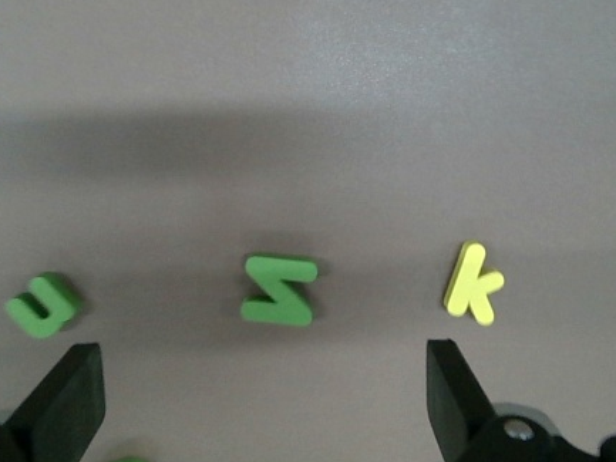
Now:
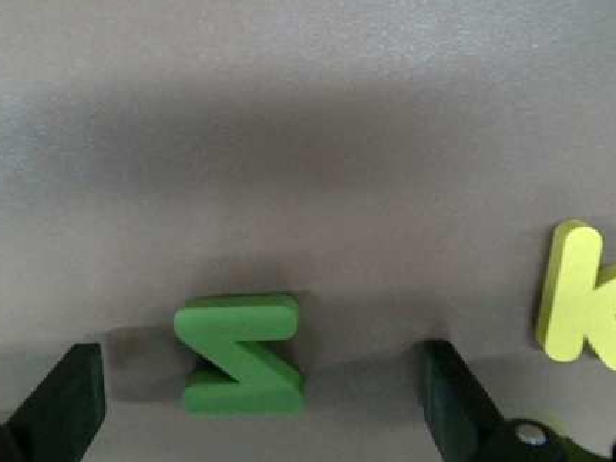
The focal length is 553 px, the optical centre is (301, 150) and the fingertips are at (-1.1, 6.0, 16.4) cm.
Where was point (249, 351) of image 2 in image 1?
[285, 286]
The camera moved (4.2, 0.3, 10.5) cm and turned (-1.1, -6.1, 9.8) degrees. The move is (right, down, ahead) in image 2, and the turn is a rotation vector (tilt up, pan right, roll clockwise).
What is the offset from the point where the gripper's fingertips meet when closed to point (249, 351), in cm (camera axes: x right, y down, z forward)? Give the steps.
Same point in image 1: (285, 286)
Lens distortion: small
Corrected for the turn = (285, 286) rotated by (1.1, 6.1, -9.8) degrees = (366, 271)
Parallax in x = 366 - 249 = 117 px
Pixels from centre = 366 - 301 = 65 px
Depth = (focal length * move right - pixels from centre * move ahead) / parallax = (553 * 4.2 - 65 * 10.5) / 117 = (2322.6 - 682.5) / 117 = 1640.1 / 117 = 14.0 cm
Right of the camera = (x - centre x) * depth / focal length = (249 - 301) * 14.0 / 553 = -1.3 cm
Down from the camera = (y - centre y) * depth / focal length = (351 - 150) * 14.0 / 553 = 5.1 cm
Offset = (right, down, depth) - fingertips = (-1.3, 5.1, 14.0) - (-1.1, 6.0, 16.4) = (-0.2, -0.9, -2.4) cm
If I closed now, would that point be between the fingertips? maybe
